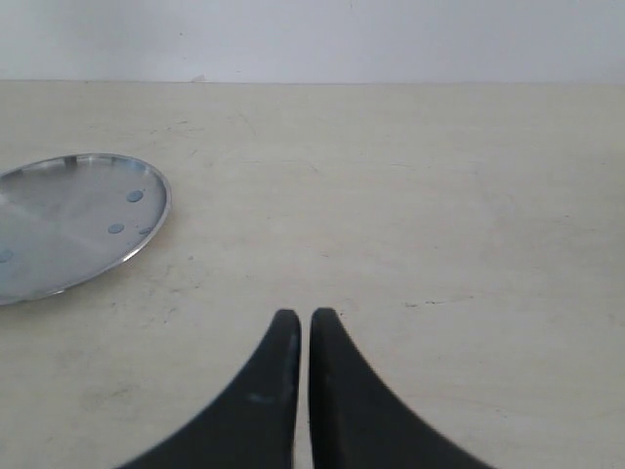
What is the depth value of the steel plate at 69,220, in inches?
17.1in
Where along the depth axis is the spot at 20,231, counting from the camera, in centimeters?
42.4cm
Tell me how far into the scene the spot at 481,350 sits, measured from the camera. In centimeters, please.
31.2cm
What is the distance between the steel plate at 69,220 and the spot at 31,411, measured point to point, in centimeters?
19.0cm
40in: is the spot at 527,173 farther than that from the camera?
No
